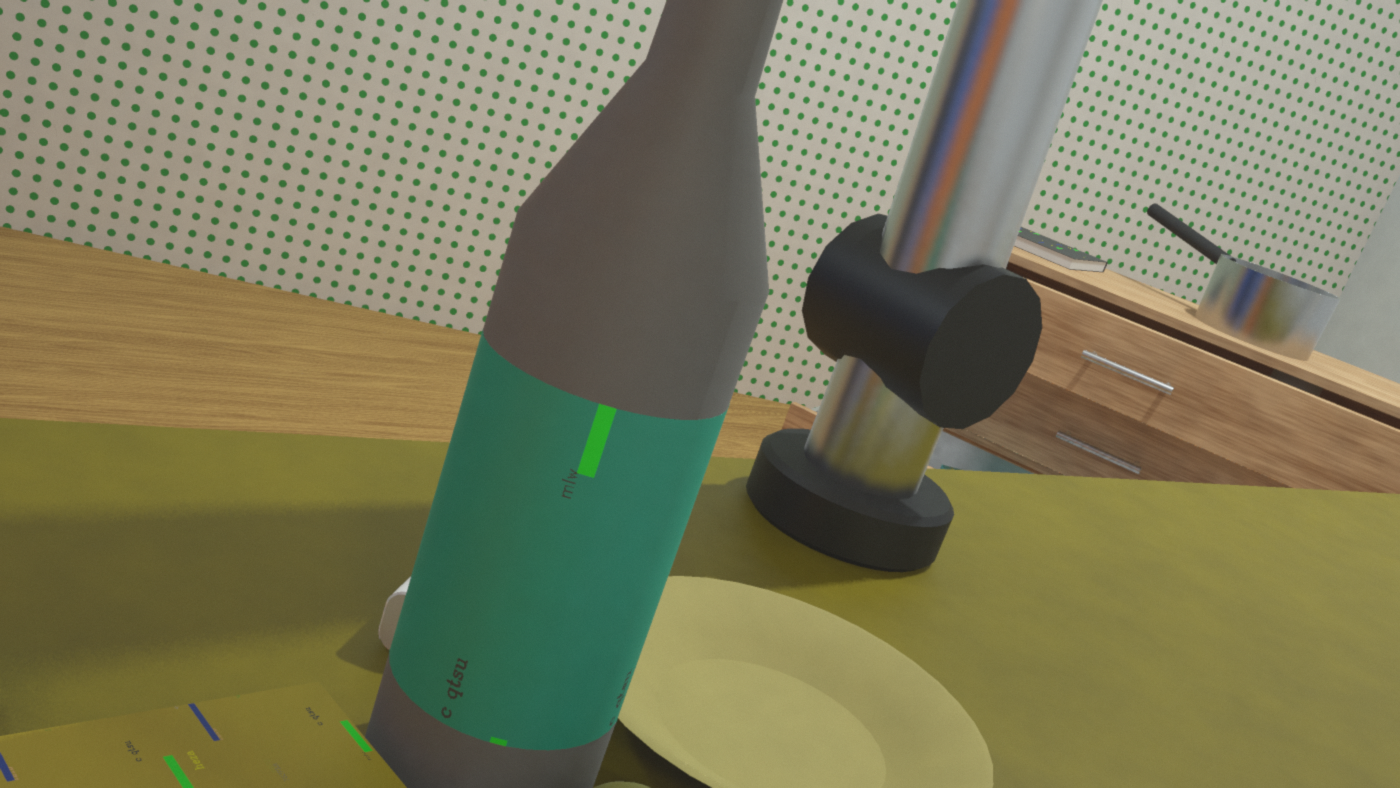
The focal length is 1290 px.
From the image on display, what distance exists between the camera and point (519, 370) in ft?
1.155

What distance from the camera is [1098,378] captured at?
1.745m

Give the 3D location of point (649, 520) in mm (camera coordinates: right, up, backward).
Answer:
(-14, -36, -366)

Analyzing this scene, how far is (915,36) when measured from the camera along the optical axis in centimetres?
299.4

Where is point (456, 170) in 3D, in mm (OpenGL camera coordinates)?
(-534, 490, -2829)

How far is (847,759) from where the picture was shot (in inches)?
19.89

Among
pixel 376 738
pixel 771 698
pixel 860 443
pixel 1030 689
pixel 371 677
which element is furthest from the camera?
pixel 860 443

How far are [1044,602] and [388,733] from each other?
458 millimetres

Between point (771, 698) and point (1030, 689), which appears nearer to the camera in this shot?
point (771, 698)

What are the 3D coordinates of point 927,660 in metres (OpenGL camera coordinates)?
(0.110, -0.128, -0.622)

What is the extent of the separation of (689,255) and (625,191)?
0.94 inches

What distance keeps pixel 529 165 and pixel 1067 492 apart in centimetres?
208.6

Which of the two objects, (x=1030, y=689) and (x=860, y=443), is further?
(x=860, y=443)

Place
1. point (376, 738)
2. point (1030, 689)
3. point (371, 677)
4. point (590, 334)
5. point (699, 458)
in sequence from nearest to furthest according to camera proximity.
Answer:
point (590, 334)
point (699, 458)
point (376, 738)
point (371, 677)
point (1030, 689)

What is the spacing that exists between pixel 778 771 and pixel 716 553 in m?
0.188

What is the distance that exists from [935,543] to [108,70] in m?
2.381

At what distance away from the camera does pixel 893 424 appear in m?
0.701

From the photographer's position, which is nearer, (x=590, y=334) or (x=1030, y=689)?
(x=590, y=334)

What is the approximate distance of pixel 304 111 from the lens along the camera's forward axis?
2.699 meters

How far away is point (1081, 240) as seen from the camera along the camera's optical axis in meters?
3.322

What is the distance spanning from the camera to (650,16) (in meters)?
2.815

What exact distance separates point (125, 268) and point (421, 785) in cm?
252.5

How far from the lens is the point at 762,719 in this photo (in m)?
0.513
